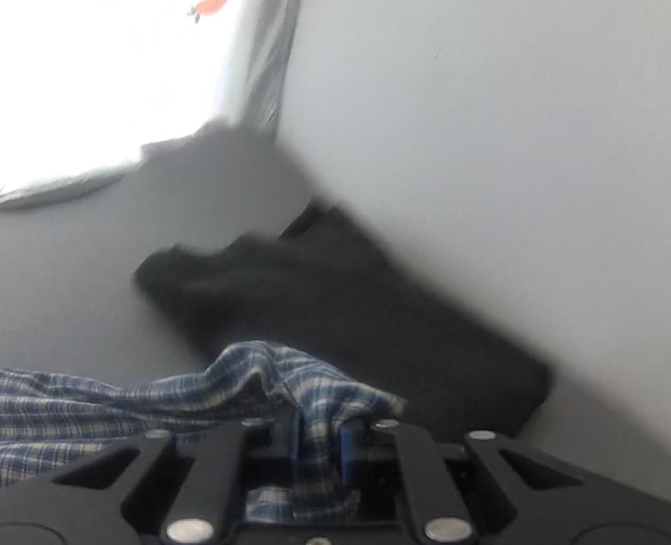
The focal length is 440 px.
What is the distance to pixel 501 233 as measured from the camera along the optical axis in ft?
1.064

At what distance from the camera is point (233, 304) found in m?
0.253

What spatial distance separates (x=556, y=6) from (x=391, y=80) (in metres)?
0.186

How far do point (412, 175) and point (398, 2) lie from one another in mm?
173

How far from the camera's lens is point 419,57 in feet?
1.178

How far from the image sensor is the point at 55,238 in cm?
31.1

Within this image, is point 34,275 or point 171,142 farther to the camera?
point 171,142

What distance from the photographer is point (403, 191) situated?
0.403m

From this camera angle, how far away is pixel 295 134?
19.94 inches

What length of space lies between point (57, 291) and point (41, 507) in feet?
0.840

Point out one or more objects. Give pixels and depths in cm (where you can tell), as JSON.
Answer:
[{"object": "pale wall", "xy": [550, 92], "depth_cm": 26.1}, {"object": "folded black garment", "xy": [343, 311]}]

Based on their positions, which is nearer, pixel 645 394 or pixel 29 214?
pixel 645 394

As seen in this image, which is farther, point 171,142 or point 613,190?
point 171,142

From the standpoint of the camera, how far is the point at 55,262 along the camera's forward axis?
0.936 ft

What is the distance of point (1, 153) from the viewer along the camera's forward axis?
0.360 metres

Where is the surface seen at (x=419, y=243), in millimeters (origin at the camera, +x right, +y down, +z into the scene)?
(76, -26, 395)

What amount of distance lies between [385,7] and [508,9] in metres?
0.150

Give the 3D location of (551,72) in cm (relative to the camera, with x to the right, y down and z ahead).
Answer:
(14.9, -13.9, 25.5)
